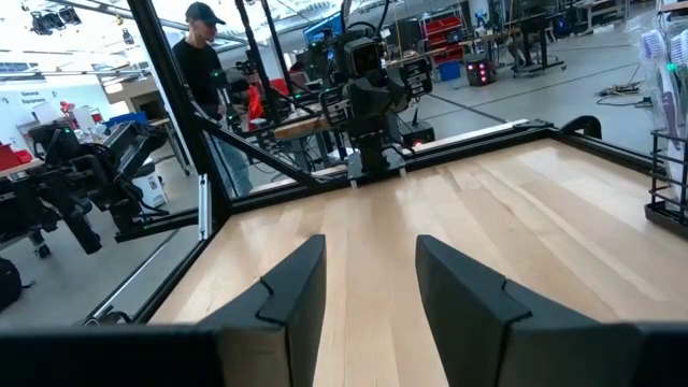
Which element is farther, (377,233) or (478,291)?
(377,233)

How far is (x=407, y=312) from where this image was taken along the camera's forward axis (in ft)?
1.162

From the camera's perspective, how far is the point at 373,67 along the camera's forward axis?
556mm

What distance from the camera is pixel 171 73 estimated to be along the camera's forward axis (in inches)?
27.48

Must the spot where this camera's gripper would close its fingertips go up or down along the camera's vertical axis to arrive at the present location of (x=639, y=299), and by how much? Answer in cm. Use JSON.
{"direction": "down", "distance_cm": 7.4}

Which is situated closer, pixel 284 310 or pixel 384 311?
pixel 284 310

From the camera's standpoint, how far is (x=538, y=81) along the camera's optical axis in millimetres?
5226

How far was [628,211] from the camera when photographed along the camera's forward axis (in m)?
0.412

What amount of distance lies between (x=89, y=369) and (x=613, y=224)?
1.619ft

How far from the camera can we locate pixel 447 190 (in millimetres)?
612

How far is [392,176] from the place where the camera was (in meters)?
0.753

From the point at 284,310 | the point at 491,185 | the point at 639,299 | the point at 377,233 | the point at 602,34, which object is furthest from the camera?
the point at 602,34

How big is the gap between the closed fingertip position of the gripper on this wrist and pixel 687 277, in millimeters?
352

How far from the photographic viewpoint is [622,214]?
1.339 feet

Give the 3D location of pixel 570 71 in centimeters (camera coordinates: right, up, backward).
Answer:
(339.2, 177.5, -514.1)

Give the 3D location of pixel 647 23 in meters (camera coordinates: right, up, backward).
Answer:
(0.307, 0.169, -0.349)

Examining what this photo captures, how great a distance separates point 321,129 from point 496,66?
16.239 feet

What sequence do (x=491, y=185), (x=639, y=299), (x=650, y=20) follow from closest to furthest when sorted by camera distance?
1. (x=639, y=299)
2. (x=650, y=20)
3. (x=491, y=185)

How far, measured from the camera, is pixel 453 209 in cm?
54.0

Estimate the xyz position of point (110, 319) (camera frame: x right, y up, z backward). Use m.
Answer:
(-0.305, -0.170, -0.454)

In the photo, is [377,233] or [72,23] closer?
[377,233]

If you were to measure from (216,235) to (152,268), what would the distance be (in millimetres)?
128

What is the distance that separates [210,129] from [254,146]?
97 millimetres

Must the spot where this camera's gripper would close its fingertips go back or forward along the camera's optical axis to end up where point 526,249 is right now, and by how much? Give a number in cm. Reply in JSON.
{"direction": "forward", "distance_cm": 28.9}

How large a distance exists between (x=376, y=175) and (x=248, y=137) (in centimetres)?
153.2

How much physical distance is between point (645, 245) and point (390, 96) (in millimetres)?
350

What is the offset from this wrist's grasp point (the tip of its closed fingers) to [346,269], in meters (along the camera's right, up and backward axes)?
(-0.005, -0.085, -0.351)
